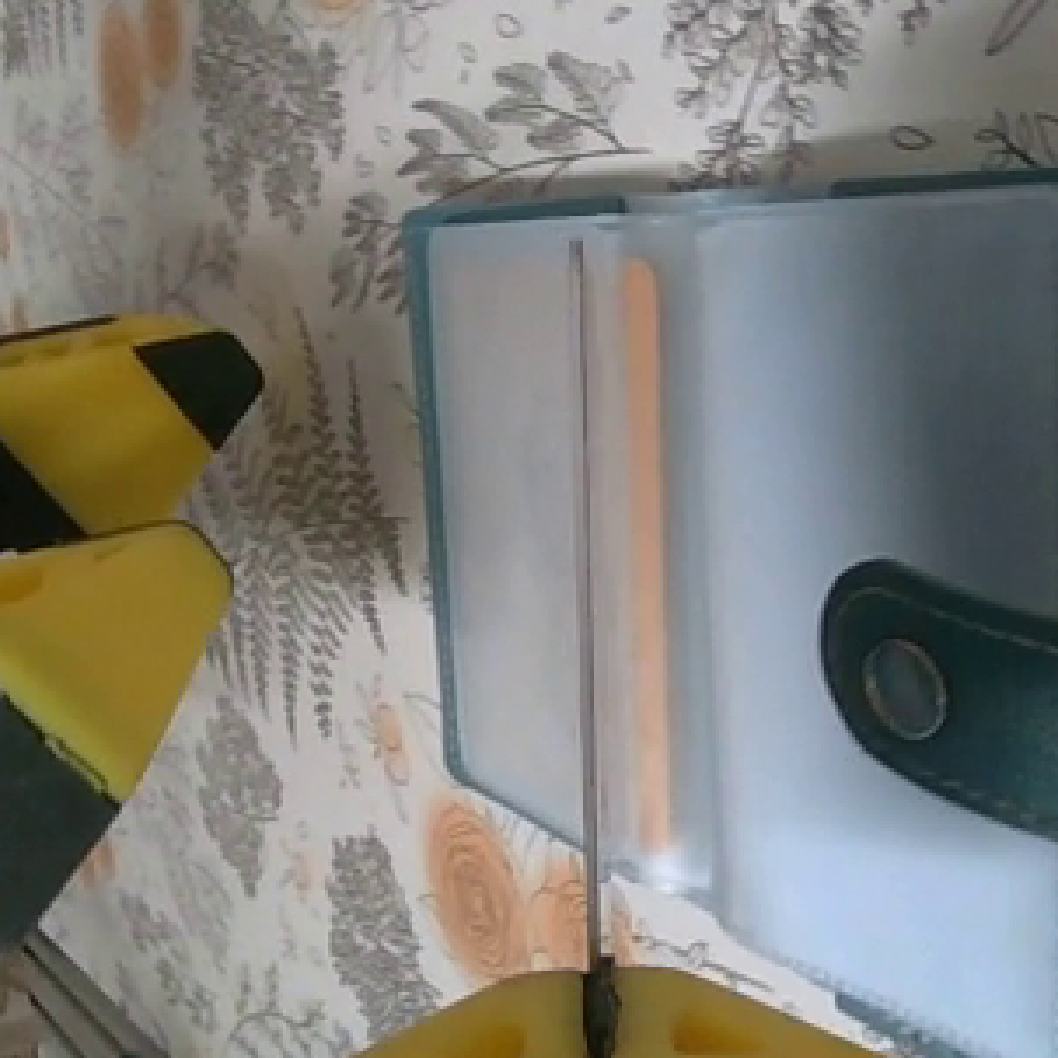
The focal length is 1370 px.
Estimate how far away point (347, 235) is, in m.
0.27
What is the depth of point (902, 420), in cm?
14.5
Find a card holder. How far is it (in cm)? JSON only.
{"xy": [937, 406], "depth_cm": 14.1}
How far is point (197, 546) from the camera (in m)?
0.22
